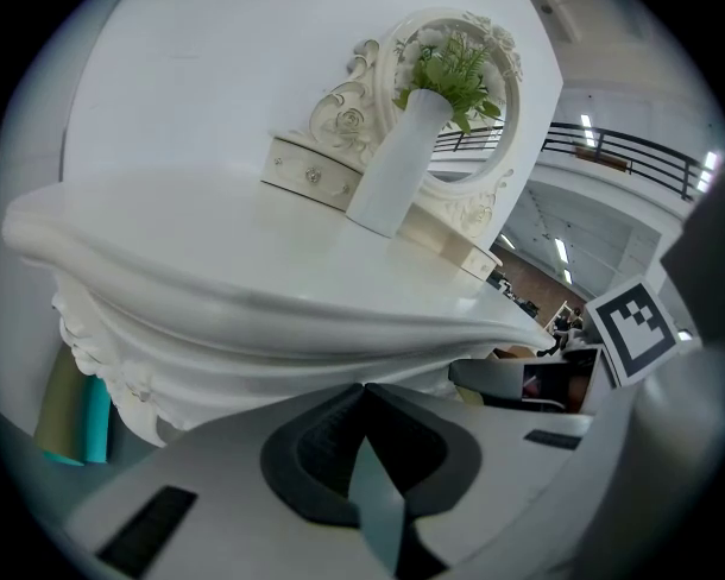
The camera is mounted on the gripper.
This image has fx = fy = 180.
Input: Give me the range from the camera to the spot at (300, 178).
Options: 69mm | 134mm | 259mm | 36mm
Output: 259mm
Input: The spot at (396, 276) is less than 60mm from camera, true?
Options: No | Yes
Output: No
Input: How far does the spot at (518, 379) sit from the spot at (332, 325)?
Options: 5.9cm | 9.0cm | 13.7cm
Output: 13.7cm
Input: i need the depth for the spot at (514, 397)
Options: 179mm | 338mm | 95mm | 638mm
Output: 95mm
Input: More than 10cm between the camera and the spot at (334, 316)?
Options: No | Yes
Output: No
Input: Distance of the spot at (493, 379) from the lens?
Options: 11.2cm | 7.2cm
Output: 11.2cm
